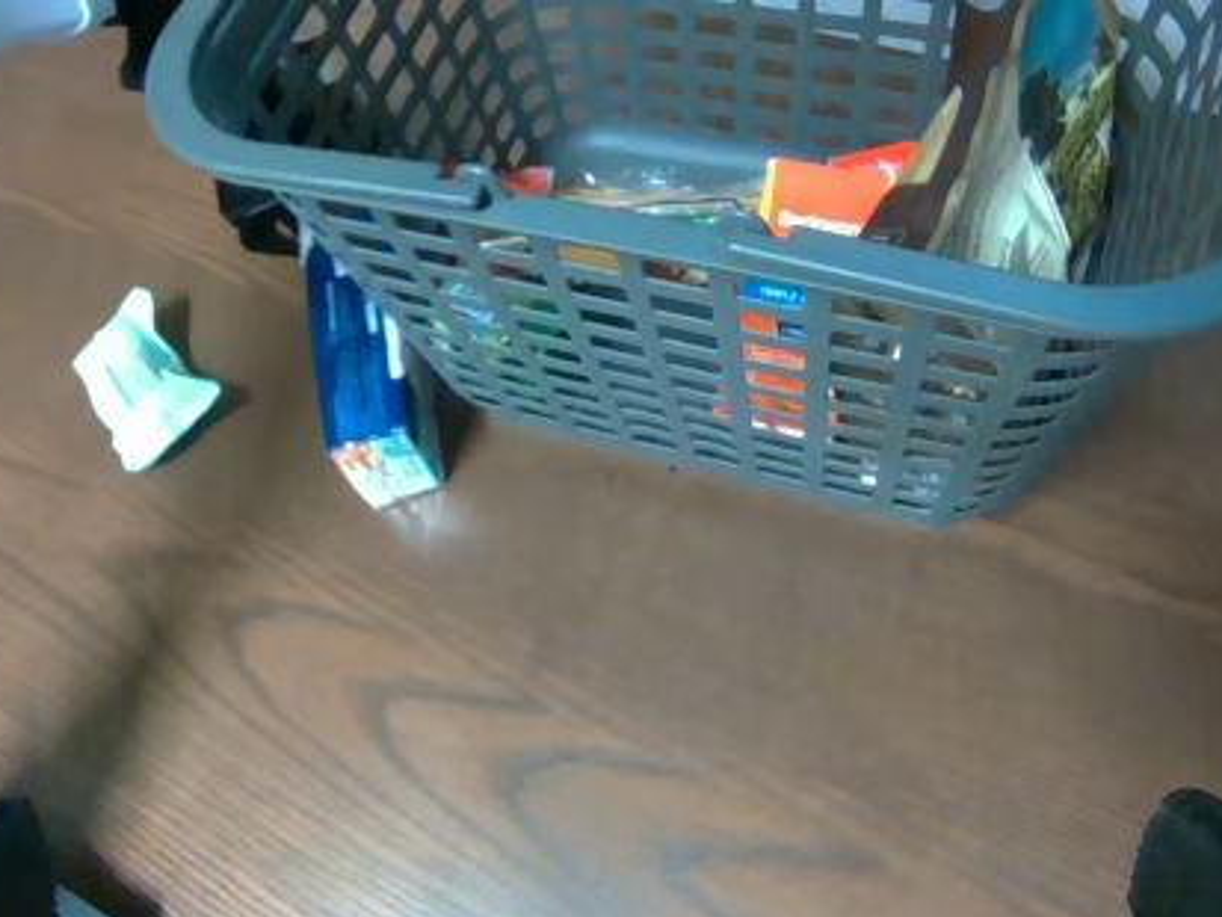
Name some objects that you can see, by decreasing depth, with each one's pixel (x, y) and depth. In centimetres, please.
- crumpled white tissue: [134, 383], 63.2 cm
- blue snack package: [377, 397], 55.3 cm
- orange package: [838, 196], 50.5 cm
- orange package: [776, 400], 44.1 cm

